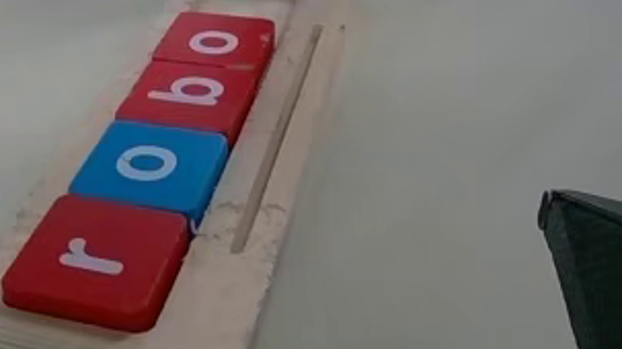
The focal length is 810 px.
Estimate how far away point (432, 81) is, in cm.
26.5
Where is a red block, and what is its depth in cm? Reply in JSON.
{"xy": [101, 261], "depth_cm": 18.0}
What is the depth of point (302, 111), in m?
0.24
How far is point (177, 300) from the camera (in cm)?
17.7
